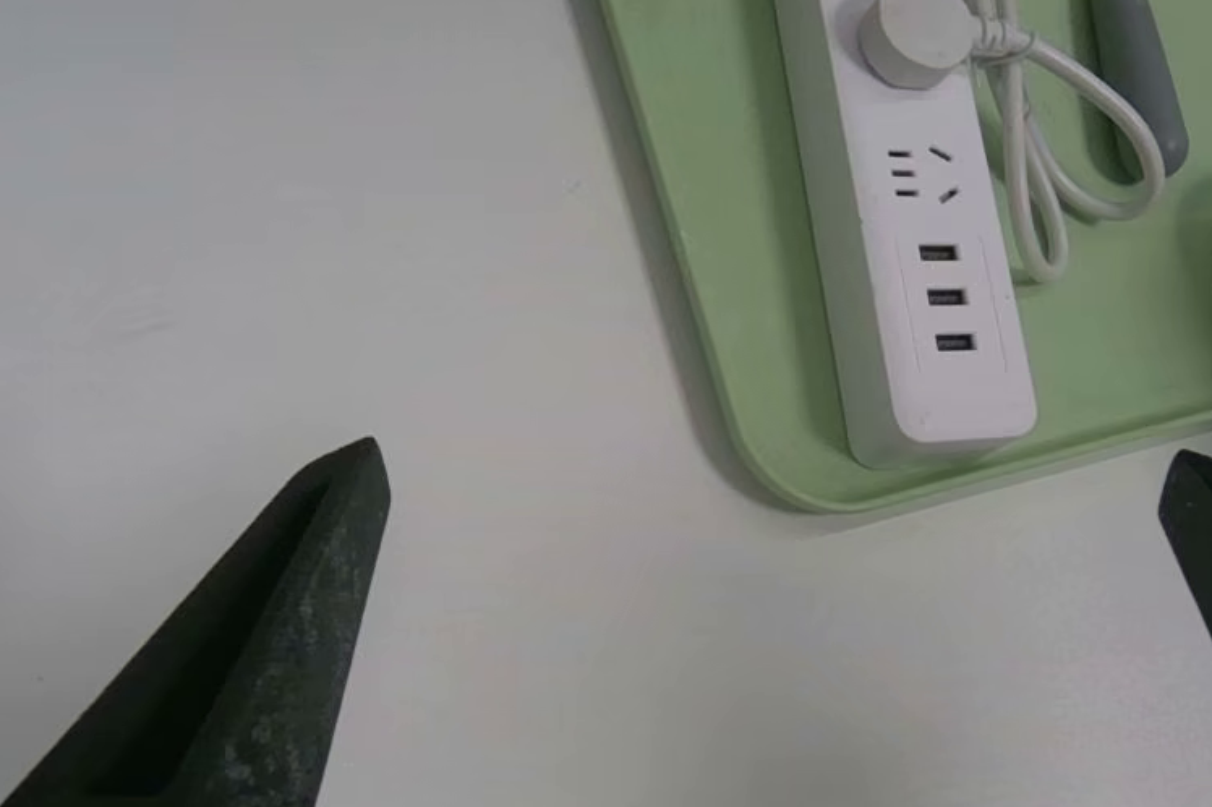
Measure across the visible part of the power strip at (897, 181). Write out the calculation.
Physical size ~ 5.5 cm
Edge pixels: (809, 197), (987, 165)
Apparent size = sqrt((987 - 809)**2 + (197 - 165)**2) = 181 px
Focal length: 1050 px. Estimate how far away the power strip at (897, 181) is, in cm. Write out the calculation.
Distance = focal length * physical size / apparent size = 1050 * 5.5 / 181 = 31.9 cm
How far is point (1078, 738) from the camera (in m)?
0.326
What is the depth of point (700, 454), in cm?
30.8
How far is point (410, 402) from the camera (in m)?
0.286
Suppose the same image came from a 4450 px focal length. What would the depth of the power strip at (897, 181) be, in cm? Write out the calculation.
Distance = focal length * physical size / apparent size = 4450 * 5.5 / 181 = 135.2 cm
